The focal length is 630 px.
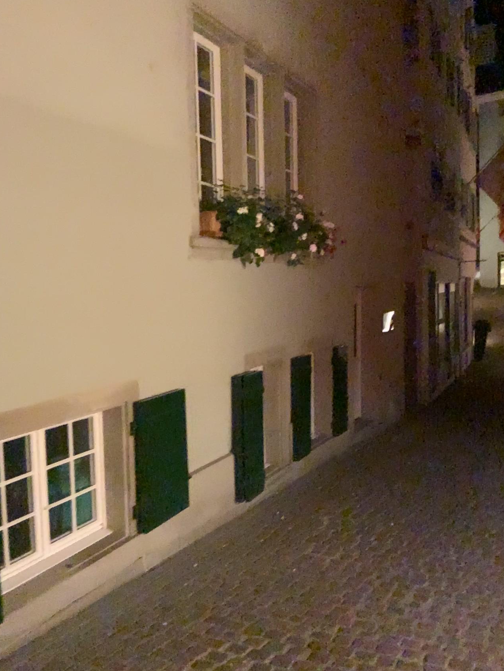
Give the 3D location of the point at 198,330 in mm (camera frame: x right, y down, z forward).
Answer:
(-397, -40, 4673)

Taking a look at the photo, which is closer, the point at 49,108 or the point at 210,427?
the point at 49,108

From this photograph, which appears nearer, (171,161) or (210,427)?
(171,161)

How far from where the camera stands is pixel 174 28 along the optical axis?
4266 mm

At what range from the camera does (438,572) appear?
395 centimetres

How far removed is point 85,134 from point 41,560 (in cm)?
235

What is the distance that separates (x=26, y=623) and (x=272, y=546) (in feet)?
5.86

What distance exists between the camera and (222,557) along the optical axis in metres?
4.20

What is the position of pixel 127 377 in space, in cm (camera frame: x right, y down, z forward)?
(-78, 26, 394)

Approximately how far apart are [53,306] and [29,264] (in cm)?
27

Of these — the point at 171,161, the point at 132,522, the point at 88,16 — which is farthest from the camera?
the point at 171,161

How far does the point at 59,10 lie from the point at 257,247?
6.87ft

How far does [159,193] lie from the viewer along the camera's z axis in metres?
4.17

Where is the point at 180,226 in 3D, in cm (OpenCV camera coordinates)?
(-50, -76, 441)

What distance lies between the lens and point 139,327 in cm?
402

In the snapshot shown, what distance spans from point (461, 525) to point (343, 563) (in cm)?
114

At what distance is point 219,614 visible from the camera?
11.2ft

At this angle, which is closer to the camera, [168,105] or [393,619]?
[393,619]

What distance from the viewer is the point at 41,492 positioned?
3497 mm

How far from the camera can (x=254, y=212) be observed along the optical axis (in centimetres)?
484

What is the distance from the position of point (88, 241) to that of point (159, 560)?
6.89ft

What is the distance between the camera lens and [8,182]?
3001 mm

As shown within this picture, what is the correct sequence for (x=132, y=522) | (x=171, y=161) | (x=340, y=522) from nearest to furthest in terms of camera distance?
(x=132, y=522), (x=171, y=161), (x=340, y=522)
